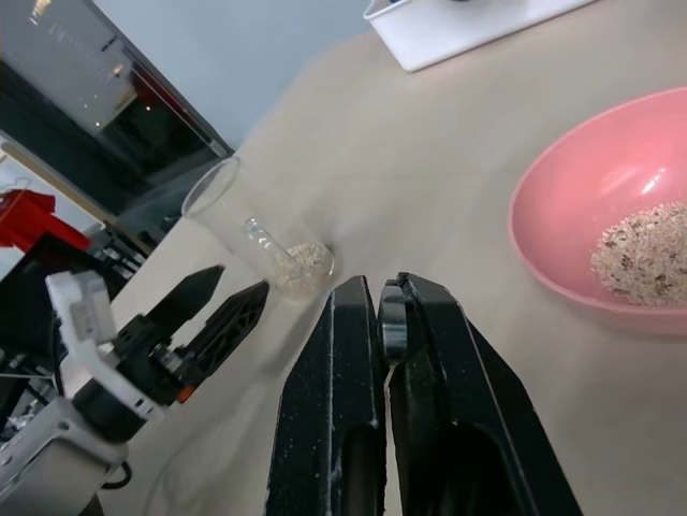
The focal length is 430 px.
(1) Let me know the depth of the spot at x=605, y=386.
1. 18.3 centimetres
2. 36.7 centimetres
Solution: 1
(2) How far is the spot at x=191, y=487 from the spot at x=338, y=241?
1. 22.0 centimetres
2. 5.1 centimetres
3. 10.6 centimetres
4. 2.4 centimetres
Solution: 1
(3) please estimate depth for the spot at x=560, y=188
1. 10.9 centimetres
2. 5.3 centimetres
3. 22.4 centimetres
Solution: 3
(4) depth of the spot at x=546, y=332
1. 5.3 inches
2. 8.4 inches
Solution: 2
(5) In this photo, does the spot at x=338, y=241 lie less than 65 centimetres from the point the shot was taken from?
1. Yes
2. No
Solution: 1
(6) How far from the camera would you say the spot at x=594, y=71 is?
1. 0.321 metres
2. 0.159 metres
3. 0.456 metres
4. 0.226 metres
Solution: 1
